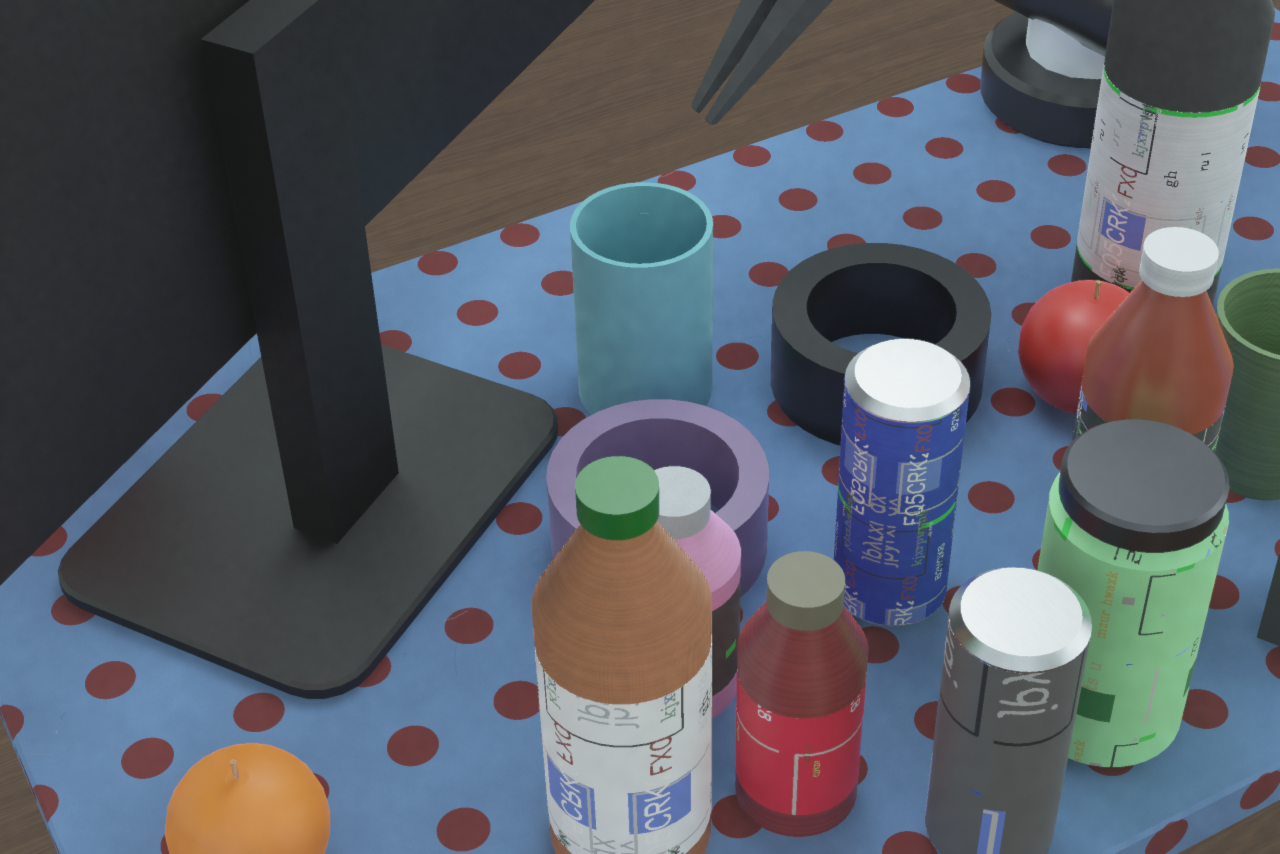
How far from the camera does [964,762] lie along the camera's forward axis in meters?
0.793

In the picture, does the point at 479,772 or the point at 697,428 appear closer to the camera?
the point at 479,772

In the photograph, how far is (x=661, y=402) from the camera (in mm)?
986

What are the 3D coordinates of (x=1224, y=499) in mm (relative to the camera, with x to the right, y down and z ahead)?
(226, 28, 790)

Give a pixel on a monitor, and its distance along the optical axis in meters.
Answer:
(210, 245), 0.851 meters

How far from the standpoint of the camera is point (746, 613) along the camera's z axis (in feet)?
3.107

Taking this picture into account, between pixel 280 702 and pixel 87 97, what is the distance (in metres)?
0.296

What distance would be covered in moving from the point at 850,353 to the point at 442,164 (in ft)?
5.299

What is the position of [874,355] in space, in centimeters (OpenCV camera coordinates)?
(10.1, -3.1, 87.5)

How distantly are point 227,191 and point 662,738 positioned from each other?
0.292 meters

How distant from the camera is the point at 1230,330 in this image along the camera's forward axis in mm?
941

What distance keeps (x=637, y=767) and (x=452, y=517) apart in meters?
0.240

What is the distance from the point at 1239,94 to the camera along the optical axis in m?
0.980

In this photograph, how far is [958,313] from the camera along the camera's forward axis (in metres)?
1.032

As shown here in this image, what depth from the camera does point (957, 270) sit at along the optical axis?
3.471 feet

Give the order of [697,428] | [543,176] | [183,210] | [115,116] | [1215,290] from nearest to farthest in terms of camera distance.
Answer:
1. [115,116]
2. [183,210]
3. [697,428]
4. [1215,290]
5. [543,176]

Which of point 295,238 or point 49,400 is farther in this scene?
point 295,238

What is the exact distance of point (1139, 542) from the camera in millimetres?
783
